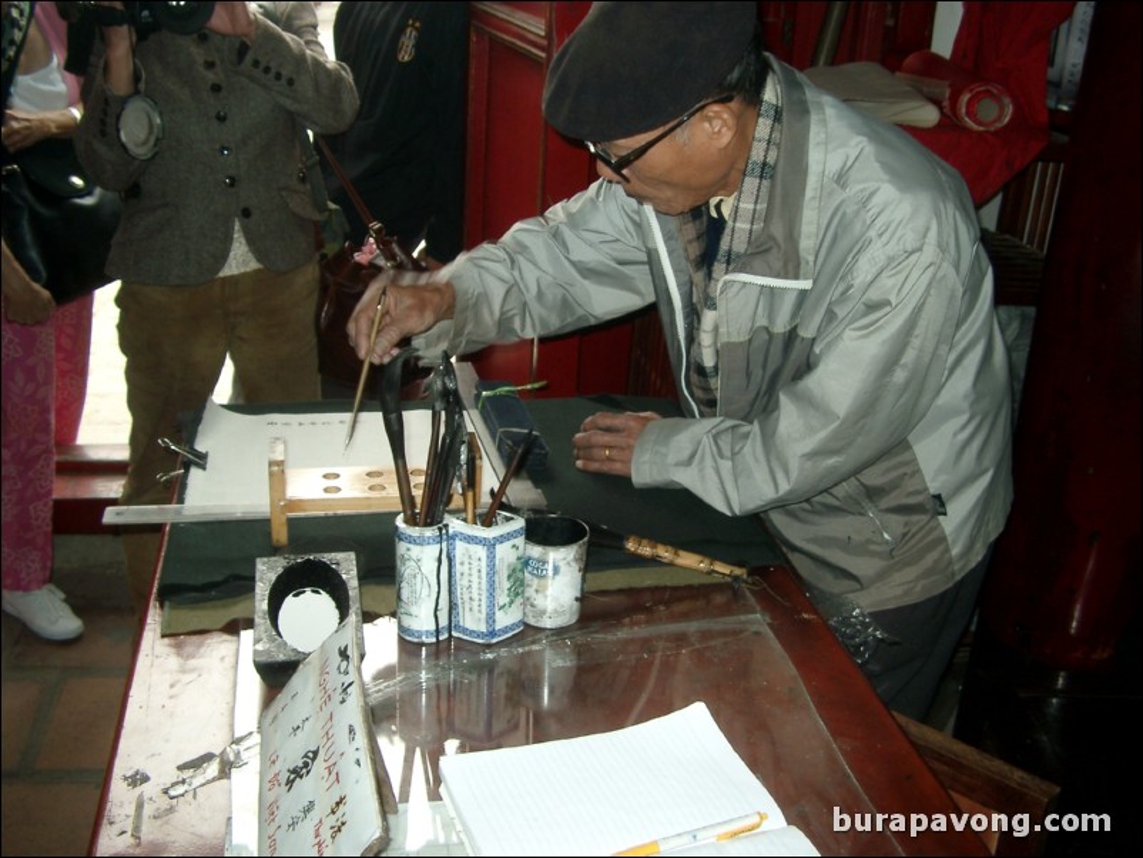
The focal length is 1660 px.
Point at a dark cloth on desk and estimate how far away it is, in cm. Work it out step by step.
Location: (560, 486)
Edge pixels: (167, 550), (753, 516)
Size in the image = √((753 - 167)² + (550 - 516)²) = 587 px
True size ≈ 68.9 cm
Distance from the camera = focal length · true size / size in the image = 1660 · 68.9 / 587 = 194.8 cm
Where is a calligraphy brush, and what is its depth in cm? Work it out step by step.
Location: (396, 429)
Edge pixels: (391, 361), (408, 522)
Size in the image = √((408 - 391)² + (522 - 361)²) = 162 px
True size ≈ 16.7 cm
Distance from the camera = focal length · true size / size in the image = 1660 · 16.7 / 162 = 171.1 cm
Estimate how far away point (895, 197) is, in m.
1.825
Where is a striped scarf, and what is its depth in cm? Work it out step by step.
Location: (730, 243)
Edge pixels: (699, 408), (773, 77)
Size in the image = √((773 - 699)² + (408 - 77)²) = 339 px
True size ≈ 40.7 cm
Distance from the camera = focal length · true size / size in the image = 1660 · 40.7 / 339 = 199.3 cm
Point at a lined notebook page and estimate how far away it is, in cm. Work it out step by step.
Location: (603, 788)
Edge pixels: (449, 805), (751, 774)
Size in the image = √((751 - 449)² + (805 - 774)²) = 304 px
True size ≈ 27.9 cm
Distance from the camera = focal length · true size / size in the image = 1660 · 27.9 / 304 = 152.3 cm
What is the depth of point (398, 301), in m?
2.060
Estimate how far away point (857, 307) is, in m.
1.831
